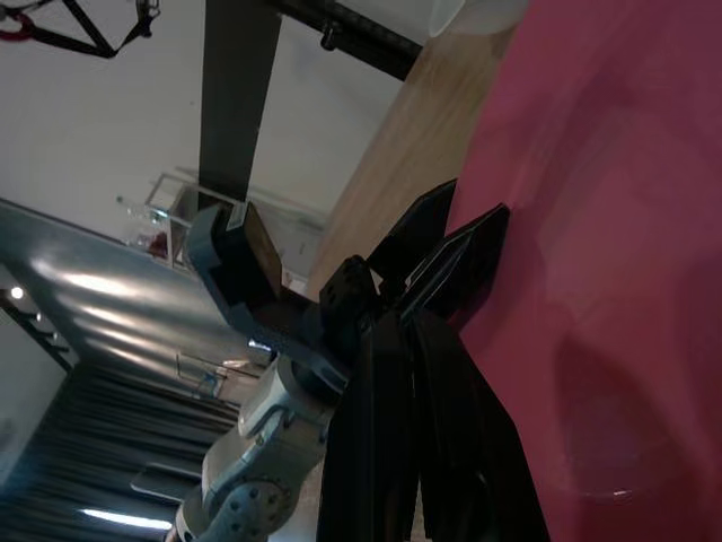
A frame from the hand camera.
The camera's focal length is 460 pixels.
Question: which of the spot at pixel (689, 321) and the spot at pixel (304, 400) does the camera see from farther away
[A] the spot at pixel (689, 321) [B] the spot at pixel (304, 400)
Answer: [B]

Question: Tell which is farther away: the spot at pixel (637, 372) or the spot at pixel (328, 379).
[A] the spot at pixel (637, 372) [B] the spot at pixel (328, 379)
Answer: [B]

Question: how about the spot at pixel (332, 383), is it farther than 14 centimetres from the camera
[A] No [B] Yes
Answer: [B]

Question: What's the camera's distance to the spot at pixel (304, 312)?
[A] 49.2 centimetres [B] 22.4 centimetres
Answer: [B]

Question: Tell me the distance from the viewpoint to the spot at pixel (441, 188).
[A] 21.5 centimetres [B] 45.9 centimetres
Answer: [A]

